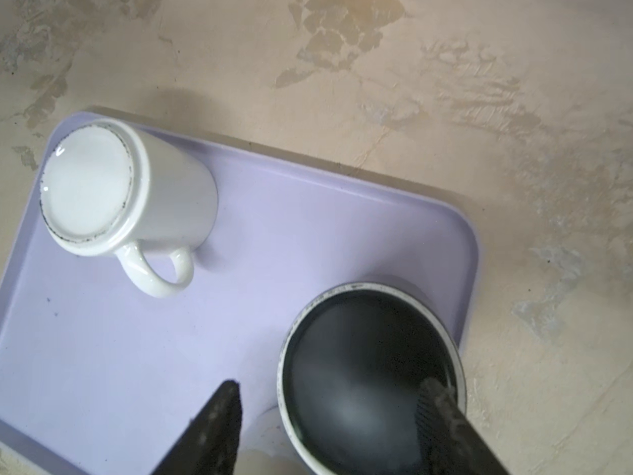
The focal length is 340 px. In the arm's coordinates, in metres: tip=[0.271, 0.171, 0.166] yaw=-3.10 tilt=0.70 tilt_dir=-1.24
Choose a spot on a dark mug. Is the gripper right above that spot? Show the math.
Dark mug: at (354, 435)
Spot straight below the gripper: (355, 363)
Error right in the picture ~ 0.000 m
Error up in the picture ~ -0.027 m
Picture right, in the arm's axes = (cos(yaw), sin(yaw)) = (cos(-3.10), sin(-3.10)) = (-0.999, -0.042)
Picture up, in the arm's axes = (-sin(yaw), cos(yaw)) = (0.042, -0.999)
Move = error right * picture right + error up * picture up = 0.000 * (-0.999, -0.042) + (-0.027) * (0.042, -0.999) = (-0.001, 0.027) m
Goal = tip + move = (0.271, 0.171) + (-0.001, 0.027) = (0.270, 0.198) m
Distance to move = sqrt((-0.001)**2 + 0.027**2) = 0.027 m
Lined up (within 0.02 m)? 0.027 >= 0.02, so no
